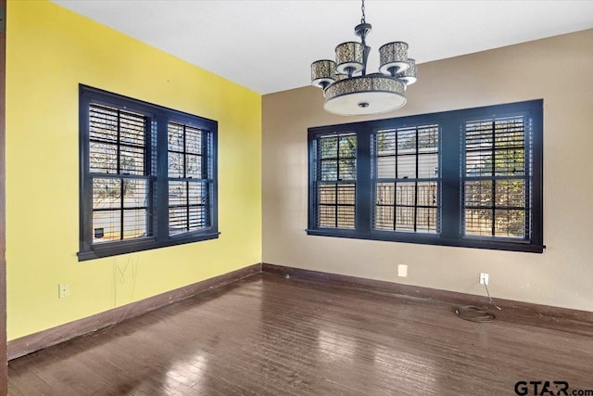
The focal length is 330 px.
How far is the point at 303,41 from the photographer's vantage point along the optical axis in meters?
3.47

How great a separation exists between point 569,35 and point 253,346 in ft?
14.1

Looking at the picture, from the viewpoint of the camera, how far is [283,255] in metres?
5.15

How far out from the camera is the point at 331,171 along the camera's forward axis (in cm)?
479

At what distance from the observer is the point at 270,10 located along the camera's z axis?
9.55 ft

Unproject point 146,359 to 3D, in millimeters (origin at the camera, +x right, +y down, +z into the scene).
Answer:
(-1152, 1241, 2514)

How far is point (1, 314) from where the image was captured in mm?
1039

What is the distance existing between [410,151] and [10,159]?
404cm

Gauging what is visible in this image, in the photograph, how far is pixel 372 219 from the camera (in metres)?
4.43

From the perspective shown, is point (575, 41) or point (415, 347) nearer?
point (415, 347)

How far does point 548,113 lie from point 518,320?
2.14 m

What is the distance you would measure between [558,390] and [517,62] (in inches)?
124

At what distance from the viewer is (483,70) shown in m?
3.70

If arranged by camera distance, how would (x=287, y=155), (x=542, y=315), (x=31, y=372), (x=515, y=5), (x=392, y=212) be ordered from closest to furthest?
(x=31, y=372) < (x=515, y=5) < (x=542, y=315) < (x=392, y=212) < (x=287, y=155)

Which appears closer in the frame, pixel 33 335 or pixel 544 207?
pixel 33 335

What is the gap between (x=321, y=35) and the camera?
11.0ft

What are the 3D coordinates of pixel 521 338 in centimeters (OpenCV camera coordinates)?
(199, 124, 289)

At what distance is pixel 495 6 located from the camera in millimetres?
2854

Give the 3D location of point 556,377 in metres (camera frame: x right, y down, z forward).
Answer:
(1.80, 1.25, 2.27)

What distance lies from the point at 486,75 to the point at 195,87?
3462 millimetres

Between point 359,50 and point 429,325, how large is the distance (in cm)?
259

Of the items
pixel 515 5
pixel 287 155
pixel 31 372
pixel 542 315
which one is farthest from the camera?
pixel 287 155
